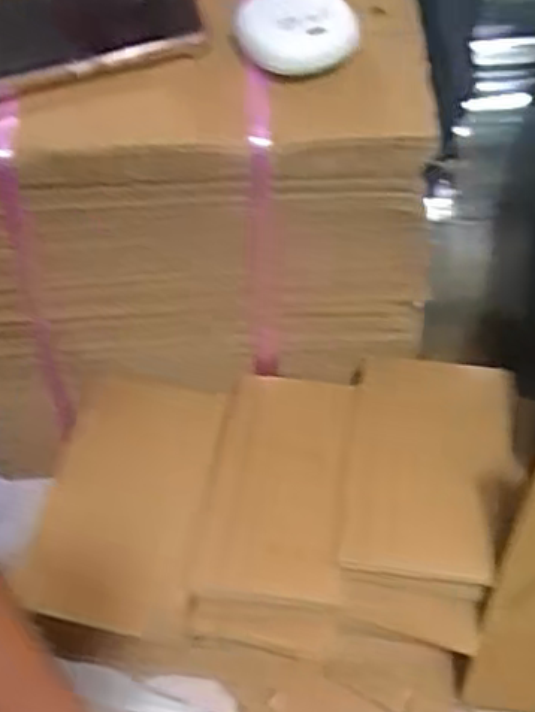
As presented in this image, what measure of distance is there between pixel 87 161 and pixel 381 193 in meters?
0.148

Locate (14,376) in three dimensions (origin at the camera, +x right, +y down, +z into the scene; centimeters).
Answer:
(-15.8, 1.3, 59.8)

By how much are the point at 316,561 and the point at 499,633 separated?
0.105 meters

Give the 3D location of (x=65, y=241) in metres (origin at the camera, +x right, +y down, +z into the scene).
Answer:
(-0.106, -0.060, 0.507)

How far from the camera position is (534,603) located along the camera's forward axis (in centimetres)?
48.6

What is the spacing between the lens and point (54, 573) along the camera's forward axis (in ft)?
1.669

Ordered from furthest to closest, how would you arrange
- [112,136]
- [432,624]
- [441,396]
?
[441,396] → [432,624] → [112,136]

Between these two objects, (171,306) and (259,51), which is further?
(171,306)

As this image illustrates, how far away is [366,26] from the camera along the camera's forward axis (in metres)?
0.506

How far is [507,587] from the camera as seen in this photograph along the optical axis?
0.483 metres

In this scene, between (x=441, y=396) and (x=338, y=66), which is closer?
(x=338, y=66)

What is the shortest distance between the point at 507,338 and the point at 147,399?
10.00 inches

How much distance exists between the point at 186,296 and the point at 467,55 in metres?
0.207

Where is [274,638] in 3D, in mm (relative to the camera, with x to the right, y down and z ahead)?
(4, 154, 519)

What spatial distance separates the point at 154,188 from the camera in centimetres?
48.2

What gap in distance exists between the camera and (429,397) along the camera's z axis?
1.840 feet

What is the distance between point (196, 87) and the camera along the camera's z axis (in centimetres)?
48.1

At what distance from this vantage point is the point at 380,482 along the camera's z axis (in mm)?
531

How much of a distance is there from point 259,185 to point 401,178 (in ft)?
0.234

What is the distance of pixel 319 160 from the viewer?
1.563ft

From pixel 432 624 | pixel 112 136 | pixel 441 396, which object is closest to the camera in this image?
pixel 112 136

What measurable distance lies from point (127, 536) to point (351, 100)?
0.258 m

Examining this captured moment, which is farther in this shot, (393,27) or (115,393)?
(115,393)
